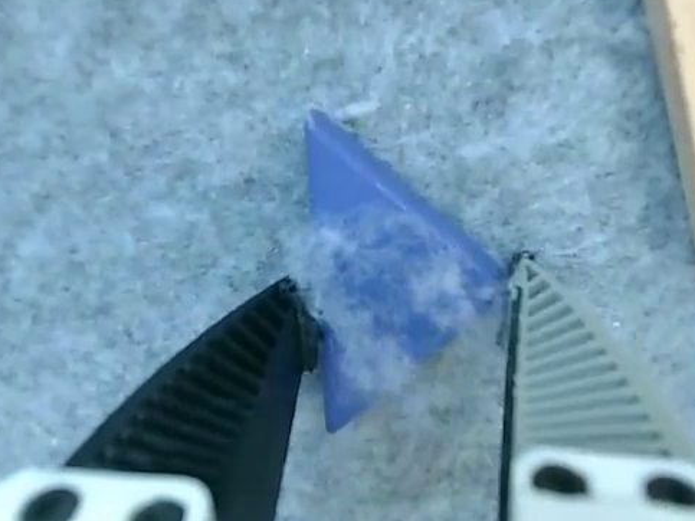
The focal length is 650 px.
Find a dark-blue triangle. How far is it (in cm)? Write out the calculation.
Pixel: (389, 264)
Endpoints: (307, 272), (486, 249)
Apparent size = sqrt((486 - 307)^2 + (272 - 249)^2) = 180 px
Real size ≈ 3.1 cm
Depth = focal length * real size / apparent size = 650 * 3.1 / 180 = 11.2 cm
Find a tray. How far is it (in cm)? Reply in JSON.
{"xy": [677, 89], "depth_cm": 9.6}
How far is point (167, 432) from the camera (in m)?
0.087
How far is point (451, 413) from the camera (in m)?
0.130
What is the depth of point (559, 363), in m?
0.094
